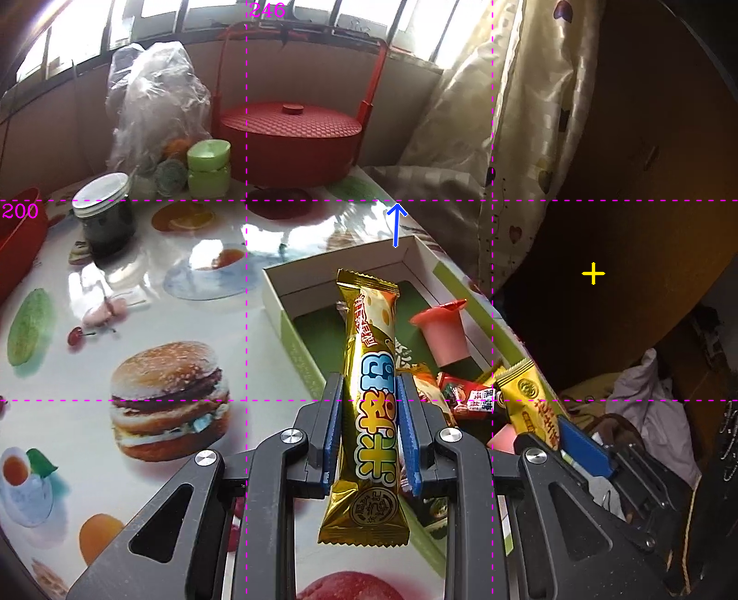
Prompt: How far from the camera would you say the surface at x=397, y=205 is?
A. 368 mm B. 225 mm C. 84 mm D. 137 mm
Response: A

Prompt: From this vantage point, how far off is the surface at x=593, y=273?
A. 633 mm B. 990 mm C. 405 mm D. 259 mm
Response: A

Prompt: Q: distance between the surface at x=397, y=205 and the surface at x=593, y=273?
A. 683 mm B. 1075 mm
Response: A

